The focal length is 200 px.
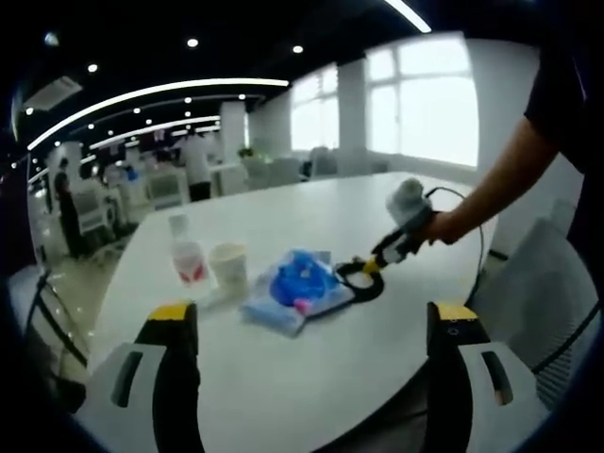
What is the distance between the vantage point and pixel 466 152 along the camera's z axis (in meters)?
1.721

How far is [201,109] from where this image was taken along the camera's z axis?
499.0 cm

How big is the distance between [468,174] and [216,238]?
253.4cm

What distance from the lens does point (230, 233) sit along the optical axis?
623mm

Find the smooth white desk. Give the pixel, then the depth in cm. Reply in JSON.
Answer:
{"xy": [311, 378], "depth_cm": 19.6}

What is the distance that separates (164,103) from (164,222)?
503.3 cm

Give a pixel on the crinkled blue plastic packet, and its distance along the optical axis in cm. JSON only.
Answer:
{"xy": [296, 288], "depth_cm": 33.6}

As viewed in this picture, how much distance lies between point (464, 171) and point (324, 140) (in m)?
2.735

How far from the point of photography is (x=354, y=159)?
5.799ft

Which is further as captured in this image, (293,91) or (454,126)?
(293,91)

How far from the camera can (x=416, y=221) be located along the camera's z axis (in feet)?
0.974

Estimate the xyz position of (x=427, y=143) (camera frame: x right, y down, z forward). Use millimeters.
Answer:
(1510, -1008, 2154)

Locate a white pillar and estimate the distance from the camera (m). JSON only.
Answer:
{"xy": [352, 114], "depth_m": 3.012}

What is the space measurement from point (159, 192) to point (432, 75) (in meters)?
3.747

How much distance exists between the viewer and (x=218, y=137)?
16.802 ft

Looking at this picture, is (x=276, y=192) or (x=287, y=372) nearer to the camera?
(x=287, y=372)

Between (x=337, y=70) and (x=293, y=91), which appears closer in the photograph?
(x=337, y=70)

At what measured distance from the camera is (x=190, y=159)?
7.495 ft

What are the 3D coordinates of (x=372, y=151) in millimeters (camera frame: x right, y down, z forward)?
(971, -1107, 2938)

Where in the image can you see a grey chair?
[537, 293]

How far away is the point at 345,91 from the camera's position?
2.961 metres
